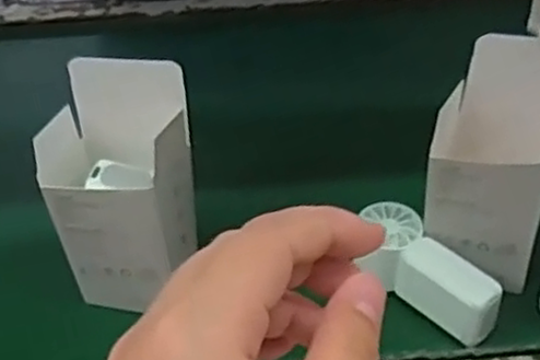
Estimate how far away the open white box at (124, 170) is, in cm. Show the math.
Endpoints: (106, 57), (122, 309)
Physical size ≈ 13.8 cm
Size in the image = √((122 − 106)² + (309 − 57)²) = 253 px
Focal length ≈ 790 px
Depth = focal length × physical size ÷ size in the image = 790 × 13.8 ÷ 253 = 43.1 cm
